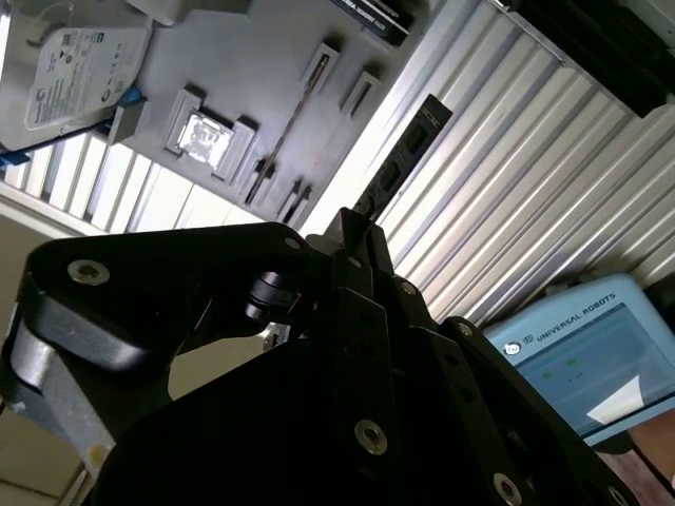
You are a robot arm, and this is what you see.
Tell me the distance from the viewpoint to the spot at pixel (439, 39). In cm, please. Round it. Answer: about 31 cm
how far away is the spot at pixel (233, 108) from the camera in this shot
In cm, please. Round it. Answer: about 33 cm
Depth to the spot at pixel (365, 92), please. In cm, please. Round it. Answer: about 32 cm
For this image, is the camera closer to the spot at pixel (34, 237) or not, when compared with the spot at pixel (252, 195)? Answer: no
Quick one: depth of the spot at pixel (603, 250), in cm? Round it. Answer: about 40 cm
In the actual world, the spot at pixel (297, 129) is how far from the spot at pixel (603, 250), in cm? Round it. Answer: about 31 cm
